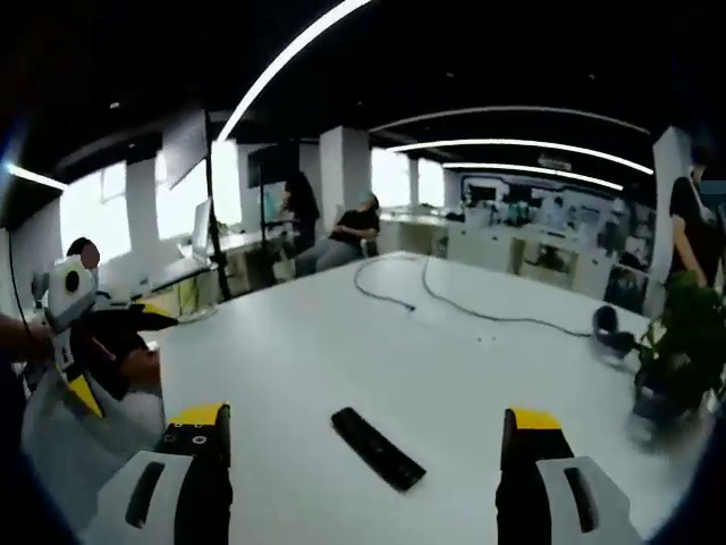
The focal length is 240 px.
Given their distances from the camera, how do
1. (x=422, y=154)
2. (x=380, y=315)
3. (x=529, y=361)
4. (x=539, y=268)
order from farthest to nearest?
(x=422, y=154) > (x=539, y=268) > (x=380, y=315) > (x=529, y=361)

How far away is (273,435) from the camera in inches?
11.42

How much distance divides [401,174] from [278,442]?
3788 mm

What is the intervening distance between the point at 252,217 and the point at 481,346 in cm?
341.6

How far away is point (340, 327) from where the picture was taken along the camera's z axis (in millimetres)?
568

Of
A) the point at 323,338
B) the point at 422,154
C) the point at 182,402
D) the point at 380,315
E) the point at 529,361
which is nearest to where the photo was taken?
the point at 182,402

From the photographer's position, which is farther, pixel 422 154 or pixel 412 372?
pixel 422 154

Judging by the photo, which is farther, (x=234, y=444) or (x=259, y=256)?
(x=259, y=256)

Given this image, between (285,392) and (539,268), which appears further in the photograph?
(539,268)

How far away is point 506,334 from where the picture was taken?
19.51 inches

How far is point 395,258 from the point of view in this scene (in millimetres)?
1106

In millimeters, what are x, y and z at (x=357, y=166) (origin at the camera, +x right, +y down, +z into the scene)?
(-66, -1402, 2442)

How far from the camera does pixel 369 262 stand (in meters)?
1.05

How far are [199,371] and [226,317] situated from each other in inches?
9.76

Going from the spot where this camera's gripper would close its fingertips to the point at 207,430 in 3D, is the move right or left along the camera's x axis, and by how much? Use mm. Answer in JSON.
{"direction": "left", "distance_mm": 74}

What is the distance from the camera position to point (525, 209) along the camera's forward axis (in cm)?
274.0

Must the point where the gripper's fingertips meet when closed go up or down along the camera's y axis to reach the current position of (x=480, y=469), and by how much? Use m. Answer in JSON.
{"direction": "down", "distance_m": 0.175}

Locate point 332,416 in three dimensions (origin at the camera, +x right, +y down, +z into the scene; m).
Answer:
(-0.044, 0.180, 0.311)

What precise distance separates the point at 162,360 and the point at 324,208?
2503 millimetres

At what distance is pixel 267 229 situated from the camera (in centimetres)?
221.2

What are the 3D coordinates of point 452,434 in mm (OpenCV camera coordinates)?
(126, 204, 283)

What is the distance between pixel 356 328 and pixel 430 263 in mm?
584

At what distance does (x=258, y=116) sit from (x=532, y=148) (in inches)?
152.45

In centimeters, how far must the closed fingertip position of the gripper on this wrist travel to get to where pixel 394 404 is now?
25.4

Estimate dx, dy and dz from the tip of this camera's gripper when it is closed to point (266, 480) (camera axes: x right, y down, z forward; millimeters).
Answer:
(-137, 188, 90)

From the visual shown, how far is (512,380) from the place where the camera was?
0.36 meters

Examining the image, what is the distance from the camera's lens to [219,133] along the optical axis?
240.3 centimetres
